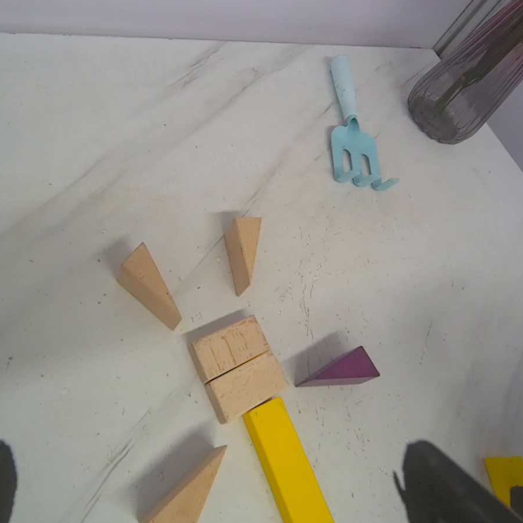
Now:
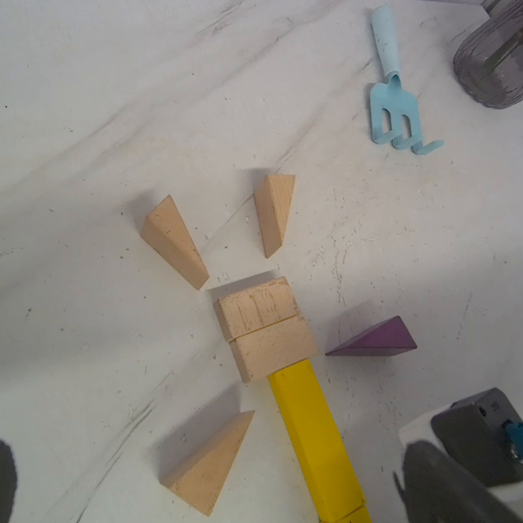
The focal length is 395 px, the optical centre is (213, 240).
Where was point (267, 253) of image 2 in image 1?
[237, 291]
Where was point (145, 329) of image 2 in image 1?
[122, 371]
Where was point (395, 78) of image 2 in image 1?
[353, 120]
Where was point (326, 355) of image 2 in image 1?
[296, 386]
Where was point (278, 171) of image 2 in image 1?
[246, 213]
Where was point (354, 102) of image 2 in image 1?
[317, 144]
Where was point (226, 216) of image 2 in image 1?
[198, 258]
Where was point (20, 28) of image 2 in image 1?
[1, 90]
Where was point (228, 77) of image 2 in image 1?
[198, 126]
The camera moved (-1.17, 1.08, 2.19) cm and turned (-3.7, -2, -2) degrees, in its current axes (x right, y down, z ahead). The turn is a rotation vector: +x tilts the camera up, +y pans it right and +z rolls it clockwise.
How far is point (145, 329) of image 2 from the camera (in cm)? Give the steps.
Match in image 1: (122, 371)
Lens distortion: small, but non-square pixels can throw off triangulation
Estimated depth ≈ 27.3 cm
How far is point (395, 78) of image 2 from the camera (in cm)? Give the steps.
Match in image 1: (353, 120)
Lens distortion: small, but non-square pixels can throw off triangulation
Estimated depth ≈ 45.8 cm
